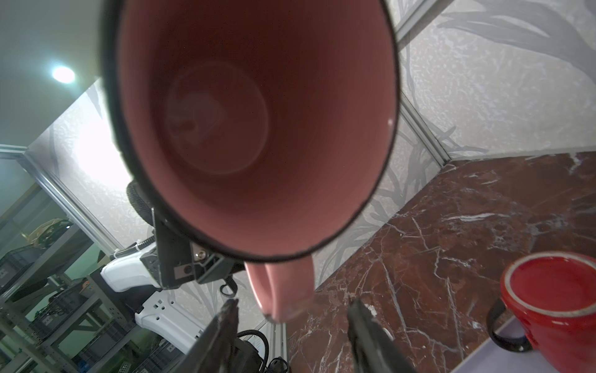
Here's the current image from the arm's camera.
Suppose a depth sensor read the pink handle at (295, 292) as exactly as far away as the red mug at (528, 293), and the reading for the red mug at (528, 293) was accurate. Was the reading for the pink handle at (295, 292) too low or too high? too high
Which way should I push the red mug at (528, 293) to get it closer to the pink handle at (295, 292): right or left, from the camera's view? left
